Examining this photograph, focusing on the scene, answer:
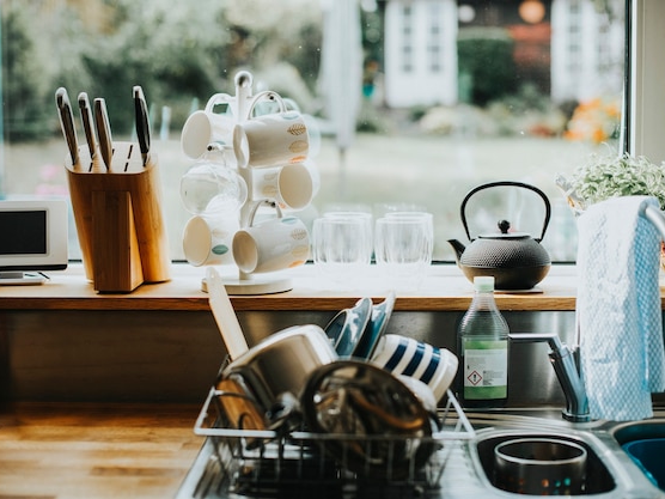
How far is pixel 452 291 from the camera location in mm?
1824

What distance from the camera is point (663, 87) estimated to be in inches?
79.4

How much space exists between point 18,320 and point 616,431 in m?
1.18

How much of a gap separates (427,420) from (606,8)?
121cm

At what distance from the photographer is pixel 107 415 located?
172cm

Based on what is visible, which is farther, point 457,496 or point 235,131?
point 235,131

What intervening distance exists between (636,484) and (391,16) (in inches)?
46.7

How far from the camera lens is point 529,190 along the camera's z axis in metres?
2.08

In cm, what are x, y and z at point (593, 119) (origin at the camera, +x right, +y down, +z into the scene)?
(60, -30, 207)

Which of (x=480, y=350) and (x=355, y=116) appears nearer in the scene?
(x=480, y=350)

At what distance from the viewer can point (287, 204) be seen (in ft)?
5.93

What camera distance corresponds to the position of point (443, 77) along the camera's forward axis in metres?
2.07

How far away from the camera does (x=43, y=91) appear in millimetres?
2152

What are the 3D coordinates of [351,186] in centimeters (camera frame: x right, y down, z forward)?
(4, -15, 209)

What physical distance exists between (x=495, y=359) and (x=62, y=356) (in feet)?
2.81

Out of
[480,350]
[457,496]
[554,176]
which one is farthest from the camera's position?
[554,176]

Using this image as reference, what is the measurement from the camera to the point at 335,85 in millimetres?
2090

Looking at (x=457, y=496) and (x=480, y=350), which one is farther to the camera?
(x=480, y=350)

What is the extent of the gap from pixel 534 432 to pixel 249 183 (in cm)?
71

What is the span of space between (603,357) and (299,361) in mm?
537

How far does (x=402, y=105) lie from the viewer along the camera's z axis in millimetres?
2077

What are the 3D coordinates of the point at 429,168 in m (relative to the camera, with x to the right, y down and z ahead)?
(0.23, -0.19, 2.09)

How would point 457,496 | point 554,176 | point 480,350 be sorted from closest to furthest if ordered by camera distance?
point 457,496 → point 480,350 → point 554,176
